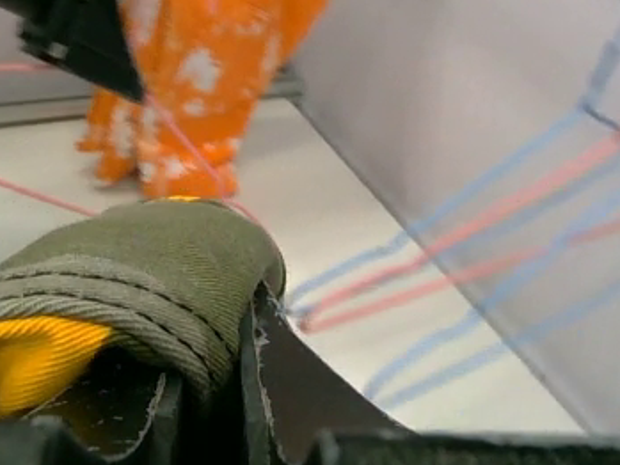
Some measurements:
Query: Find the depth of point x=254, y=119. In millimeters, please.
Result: 1052 millimeters
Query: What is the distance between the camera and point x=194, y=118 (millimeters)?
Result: 821 millimeters
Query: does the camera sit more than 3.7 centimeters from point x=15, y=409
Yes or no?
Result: yes
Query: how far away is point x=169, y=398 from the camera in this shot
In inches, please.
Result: 3.3 inches
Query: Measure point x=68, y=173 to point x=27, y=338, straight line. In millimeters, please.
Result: 794 millimeters
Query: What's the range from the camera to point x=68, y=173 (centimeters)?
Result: 83.3 centimeters
